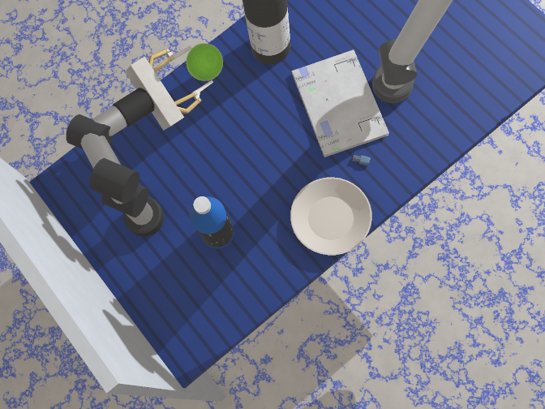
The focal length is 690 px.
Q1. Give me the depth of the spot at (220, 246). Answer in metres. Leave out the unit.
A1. 1.40

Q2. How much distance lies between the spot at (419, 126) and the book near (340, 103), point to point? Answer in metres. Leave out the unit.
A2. 0.17

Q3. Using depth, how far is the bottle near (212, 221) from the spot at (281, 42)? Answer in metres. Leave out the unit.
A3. 0.44

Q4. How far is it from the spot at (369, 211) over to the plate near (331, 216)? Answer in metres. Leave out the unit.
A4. 0.08

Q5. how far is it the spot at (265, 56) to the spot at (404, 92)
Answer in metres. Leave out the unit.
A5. 0.31

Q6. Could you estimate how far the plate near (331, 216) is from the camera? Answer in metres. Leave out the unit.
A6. 1.42

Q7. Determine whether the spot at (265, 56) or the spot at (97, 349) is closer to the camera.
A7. spot at (97, 349)

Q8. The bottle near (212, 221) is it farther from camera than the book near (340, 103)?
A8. No

